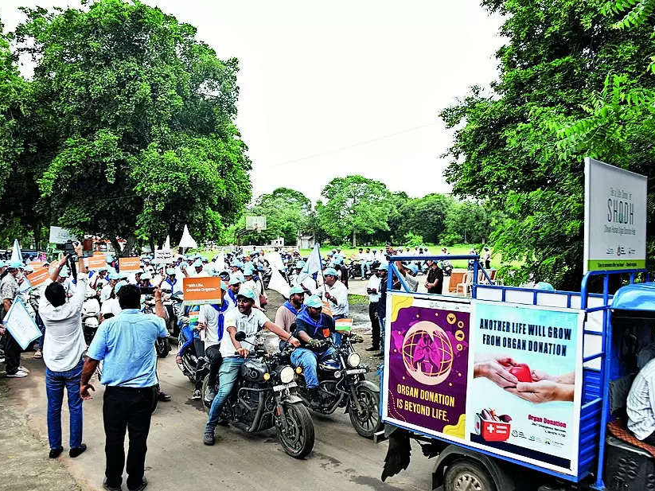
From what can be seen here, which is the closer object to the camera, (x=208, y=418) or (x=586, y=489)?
(x=586, y=489)

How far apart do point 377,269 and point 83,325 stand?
630 cm

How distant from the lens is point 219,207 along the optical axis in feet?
96.4

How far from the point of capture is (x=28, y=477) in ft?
18.2

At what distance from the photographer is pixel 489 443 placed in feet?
13.2

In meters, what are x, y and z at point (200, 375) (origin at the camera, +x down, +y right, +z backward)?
(2.01, -1.97, -7.95)

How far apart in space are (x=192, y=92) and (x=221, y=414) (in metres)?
25.9

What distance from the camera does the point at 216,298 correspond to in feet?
28.6

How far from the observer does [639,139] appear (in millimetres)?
6324

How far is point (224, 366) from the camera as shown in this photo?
6567 mm

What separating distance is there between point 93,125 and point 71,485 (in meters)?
23.7

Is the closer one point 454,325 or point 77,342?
point 454,325

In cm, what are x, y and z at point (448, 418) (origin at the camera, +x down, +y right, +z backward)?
(147, 103, -431)

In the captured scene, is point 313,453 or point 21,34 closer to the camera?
point 313,453

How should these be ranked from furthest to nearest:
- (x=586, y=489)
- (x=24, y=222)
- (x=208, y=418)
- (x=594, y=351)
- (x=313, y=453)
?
(x=24, y=222)
(x=208, y=418)
(x=313, y=453)
(x=594, y=351)
(x=586, y=489)

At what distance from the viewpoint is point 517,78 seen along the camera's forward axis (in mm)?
14160

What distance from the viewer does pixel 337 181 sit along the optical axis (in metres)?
78.9

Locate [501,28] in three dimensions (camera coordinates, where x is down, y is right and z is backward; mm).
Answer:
(-6831, 5484, -15954)

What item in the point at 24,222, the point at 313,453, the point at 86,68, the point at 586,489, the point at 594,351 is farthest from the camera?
the point at 24,222

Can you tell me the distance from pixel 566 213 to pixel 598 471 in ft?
14.5

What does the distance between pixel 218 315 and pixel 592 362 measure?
5.44m

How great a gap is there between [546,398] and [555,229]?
4296 millimetres

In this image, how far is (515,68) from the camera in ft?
49.1
